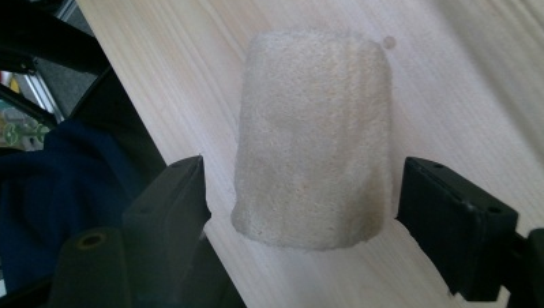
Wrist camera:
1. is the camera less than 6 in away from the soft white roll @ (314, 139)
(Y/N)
Y.
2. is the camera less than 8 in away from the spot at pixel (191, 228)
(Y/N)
Y.
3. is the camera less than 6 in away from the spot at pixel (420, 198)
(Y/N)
Y.
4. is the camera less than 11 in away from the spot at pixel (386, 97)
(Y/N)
Y.
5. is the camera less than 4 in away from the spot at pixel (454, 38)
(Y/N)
N.
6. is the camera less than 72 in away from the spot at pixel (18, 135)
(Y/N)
Y.
